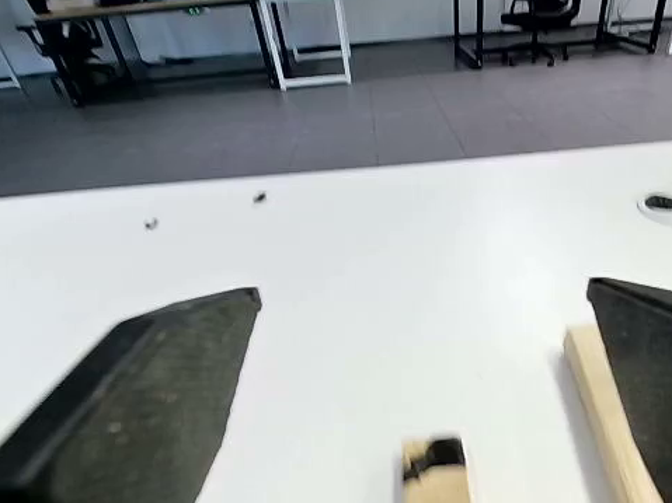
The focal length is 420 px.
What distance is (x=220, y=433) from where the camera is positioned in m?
0.08

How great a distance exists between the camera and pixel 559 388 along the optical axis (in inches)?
8.80

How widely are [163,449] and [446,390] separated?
0.651 ft

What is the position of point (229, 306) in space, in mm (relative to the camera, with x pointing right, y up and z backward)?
(-21, -11, -89)

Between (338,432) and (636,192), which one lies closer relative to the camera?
(338,432)

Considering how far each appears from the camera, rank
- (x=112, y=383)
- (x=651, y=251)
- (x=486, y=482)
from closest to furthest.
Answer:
1. (x=112, y=383)
2. (x=486, y=482)
3. (x=651, y=251)

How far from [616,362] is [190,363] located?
0.08m

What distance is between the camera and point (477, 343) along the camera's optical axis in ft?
0.86

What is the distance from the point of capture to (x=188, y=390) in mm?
72

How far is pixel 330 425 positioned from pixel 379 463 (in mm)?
35

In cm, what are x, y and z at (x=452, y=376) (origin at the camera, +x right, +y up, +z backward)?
(6.9, -7.4, -24.2)

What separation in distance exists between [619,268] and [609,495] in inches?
7.44

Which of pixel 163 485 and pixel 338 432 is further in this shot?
pixel 338 432

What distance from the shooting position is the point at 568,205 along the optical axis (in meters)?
0.38

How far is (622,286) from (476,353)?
0.617 feet

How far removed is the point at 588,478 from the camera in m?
0.18

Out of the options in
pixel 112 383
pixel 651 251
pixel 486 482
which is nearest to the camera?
pixel 112 383

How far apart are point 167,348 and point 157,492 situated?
0.02 m

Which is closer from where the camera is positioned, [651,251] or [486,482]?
[486,482]

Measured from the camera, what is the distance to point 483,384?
23.3 centimetres

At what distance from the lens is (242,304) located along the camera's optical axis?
95 mm

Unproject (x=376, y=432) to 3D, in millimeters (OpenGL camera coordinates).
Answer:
(21, -96, -219)

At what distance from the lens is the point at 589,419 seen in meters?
0.20
